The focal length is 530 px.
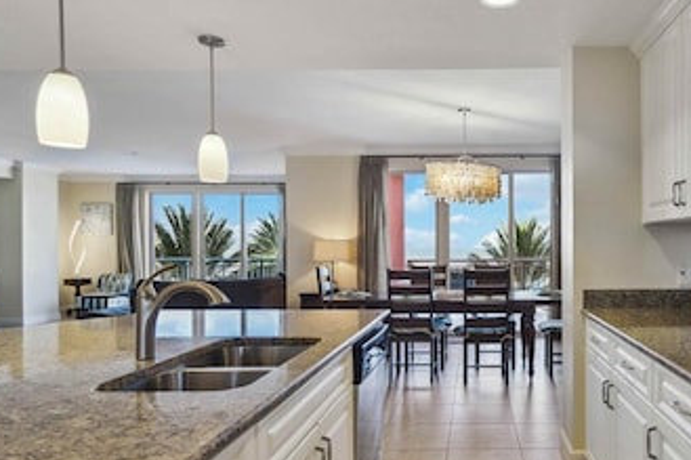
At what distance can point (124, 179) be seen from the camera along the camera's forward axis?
409 inches

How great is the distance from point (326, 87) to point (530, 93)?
168 cm

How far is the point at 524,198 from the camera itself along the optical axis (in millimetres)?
6961

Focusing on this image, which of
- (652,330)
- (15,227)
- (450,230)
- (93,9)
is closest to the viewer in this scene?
(652,330)

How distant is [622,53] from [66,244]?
33.0 ft

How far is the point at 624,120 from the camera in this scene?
2642 mm

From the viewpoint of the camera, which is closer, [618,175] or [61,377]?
[61,377]

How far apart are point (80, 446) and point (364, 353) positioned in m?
1.35

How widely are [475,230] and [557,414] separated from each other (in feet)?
12.7

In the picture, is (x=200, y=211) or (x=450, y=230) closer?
(x=450, y=230)

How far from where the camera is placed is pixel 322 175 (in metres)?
7.56

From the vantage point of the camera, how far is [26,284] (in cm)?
951

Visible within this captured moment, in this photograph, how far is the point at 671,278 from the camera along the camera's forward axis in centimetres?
252

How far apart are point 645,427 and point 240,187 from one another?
9029mm

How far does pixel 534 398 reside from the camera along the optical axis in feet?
13.3

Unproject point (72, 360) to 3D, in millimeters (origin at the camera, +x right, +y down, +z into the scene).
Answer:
(-757, 388, 1800)

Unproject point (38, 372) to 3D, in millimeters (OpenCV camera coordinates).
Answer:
(-769, 383, 1642)

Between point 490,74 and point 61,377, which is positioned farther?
point 490,74

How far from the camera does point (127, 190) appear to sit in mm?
10368

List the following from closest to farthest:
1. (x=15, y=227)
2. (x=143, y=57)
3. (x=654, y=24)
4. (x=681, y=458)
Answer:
(x=681, y=458)
(x=654, y=24)
(x=143, y=57)
(x=15, y=227)

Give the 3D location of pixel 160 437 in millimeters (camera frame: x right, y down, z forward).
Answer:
(-307, 373, 1046)

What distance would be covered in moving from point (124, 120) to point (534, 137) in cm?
432

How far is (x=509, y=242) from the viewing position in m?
7.04
